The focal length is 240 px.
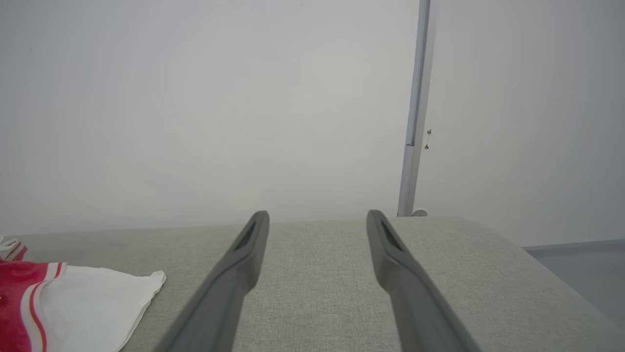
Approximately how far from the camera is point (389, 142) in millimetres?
559

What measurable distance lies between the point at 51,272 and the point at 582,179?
1214mm

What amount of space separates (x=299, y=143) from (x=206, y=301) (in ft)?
1.659

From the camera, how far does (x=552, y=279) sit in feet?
0.964

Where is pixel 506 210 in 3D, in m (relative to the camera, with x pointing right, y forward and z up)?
(0.588, 0.725, -0.048)

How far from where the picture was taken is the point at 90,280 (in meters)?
0.296

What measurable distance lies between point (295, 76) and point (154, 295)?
17.67 inches

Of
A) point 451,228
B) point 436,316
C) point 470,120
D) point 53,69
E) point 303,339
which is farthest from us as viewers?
point 470,120

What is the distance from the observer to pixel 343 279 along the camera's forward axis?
0.290 meters

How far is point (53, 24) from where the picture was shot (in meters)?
0.436

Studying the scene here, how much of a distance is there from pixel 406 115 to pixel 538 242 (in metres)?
0.682

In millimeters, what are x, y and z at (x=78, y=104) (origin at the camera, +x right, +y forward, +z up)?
(-496, 490, 190)

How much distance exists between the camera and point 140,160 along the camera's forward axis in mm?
540

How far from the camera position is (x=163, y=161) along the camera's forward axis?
545mm

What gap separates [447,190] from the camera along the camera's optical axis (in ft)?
2.256

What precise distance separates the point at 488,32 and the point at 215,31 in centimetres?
60.0

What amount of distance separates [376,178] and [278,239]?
1.040ft

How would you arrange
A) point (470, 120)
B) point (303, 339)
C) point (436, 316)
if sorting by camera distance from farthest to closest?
1. point (470, 120)
2. point (303, 339)
3. point (436, 316)

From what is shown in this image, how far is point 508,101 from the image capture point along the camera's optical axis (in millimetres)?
602

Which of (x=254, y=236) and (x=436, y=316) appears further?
(x=254, y=236)

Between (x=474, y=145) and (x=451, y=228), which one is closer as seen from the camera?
(x=451, y=228)

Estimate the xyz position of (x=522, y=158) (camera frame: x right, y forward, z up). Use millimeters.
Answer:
(587, 664, 102)

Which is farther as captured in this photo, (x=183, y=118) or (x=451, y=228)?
(x=183, y=118)
